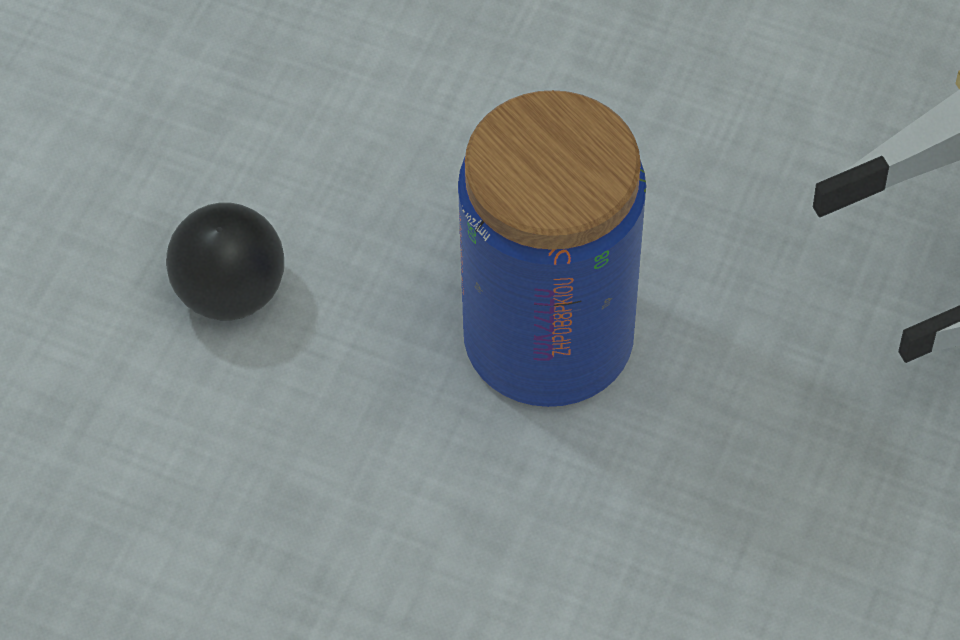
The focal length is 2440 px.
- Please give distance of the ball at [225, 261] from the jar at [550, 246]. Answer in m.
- 0.183 m
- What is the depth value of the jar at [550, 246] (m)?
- 1.042 m
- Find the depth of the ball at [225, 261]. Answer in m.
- 1.147 m
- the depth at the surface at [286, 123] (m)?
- 1.251 m
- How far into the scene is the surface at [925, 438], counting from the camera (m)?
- 1.153 m
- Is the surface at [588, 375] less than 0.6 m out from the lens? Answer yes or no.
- No
